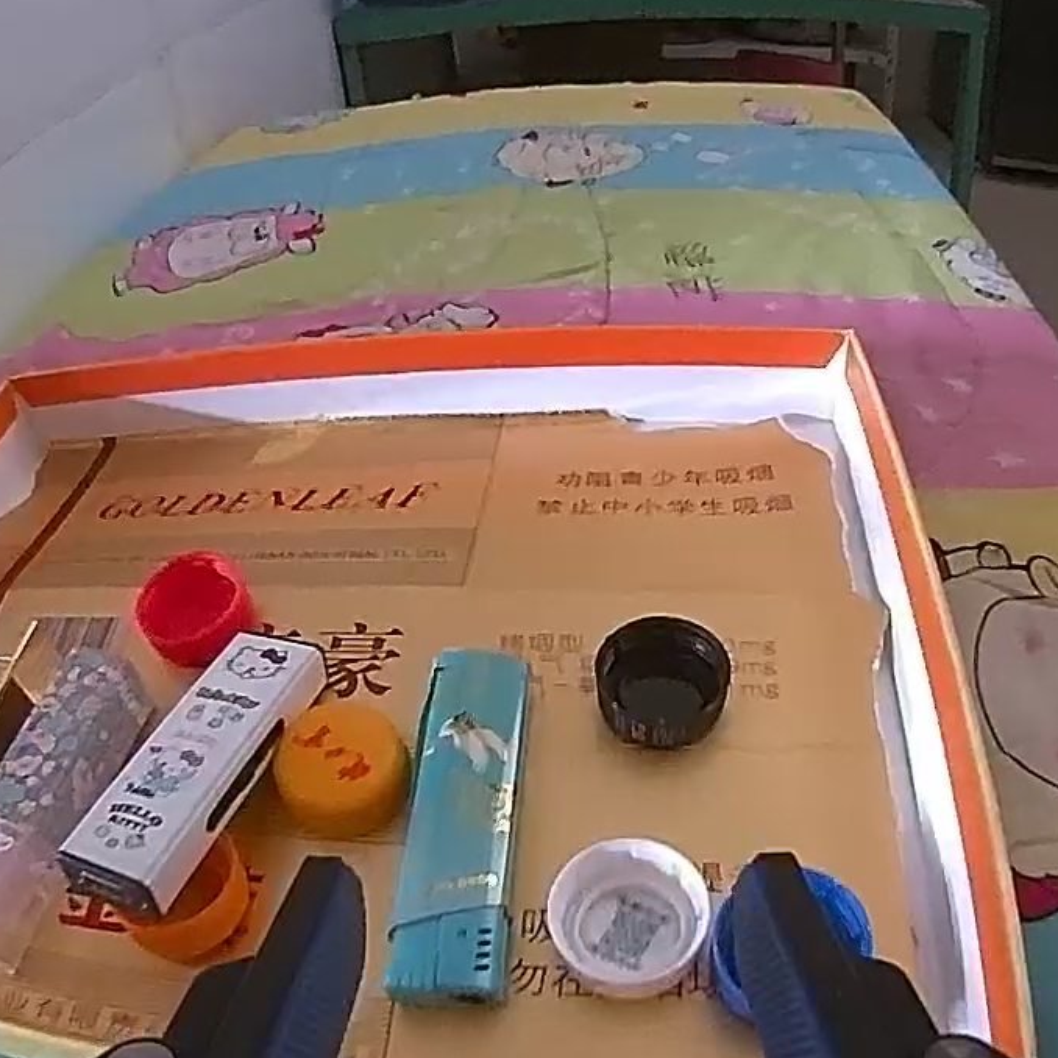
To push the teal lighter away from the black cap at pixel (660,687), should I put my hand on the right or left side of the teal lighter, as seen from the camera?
Right
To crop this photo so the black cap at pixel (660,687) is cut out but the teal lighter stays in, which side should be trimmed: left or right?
Right
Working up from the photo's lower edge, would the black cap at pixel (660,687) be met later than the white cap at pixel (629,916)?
Yes
